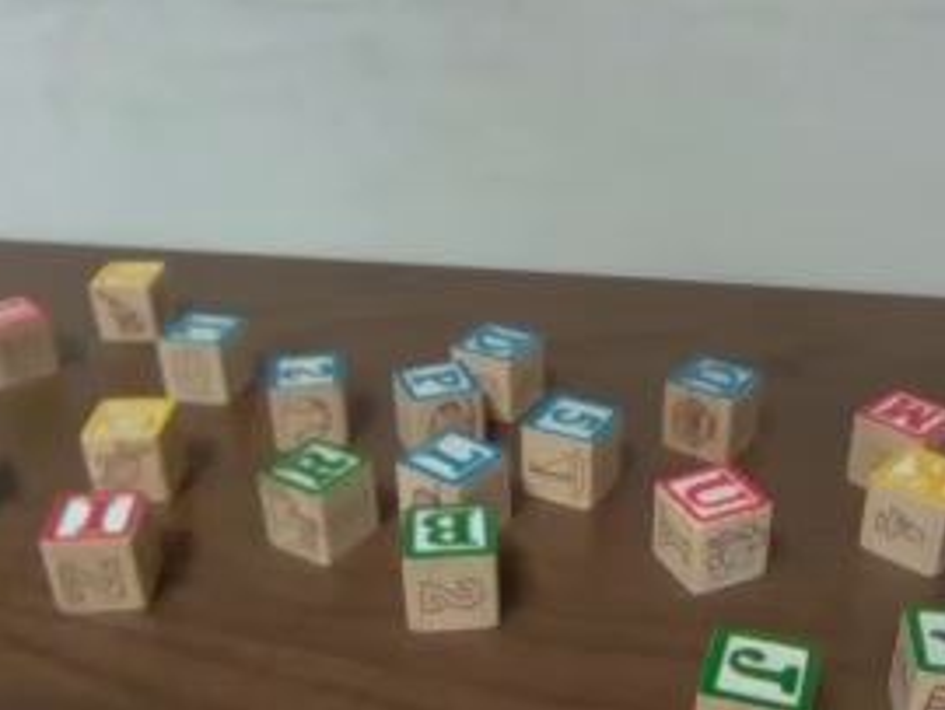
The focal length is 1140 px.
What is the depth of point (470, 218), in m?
0.63
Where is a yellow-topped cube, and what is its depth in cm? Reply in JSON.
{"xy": [131, 435], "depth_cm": 42.6}
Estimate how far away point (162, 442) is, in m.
0.43
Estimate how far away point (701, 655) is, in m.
0.36
